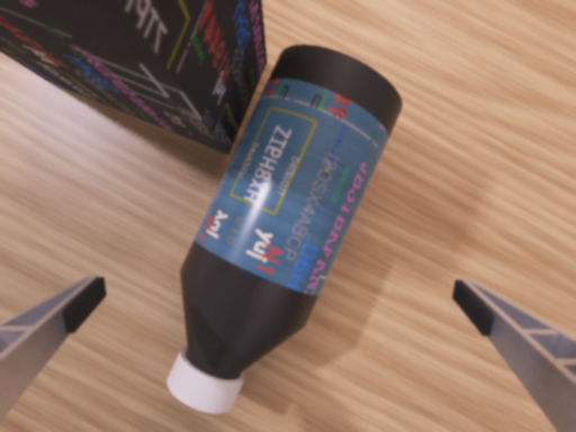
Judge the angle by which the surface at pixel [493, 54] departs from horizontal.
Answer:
Approx. 0 degrees
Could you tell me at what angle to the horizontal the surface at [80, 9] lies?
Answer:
Approx. 90 degrees
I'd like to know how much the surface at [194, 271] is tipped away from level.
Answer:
Approx. 46 degrees
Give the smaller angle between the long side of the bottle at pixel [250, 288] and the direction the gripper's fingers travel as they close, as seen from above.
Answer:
Approx. 66 degrees
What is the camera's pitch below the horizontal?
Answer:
Approx. 88 degrees
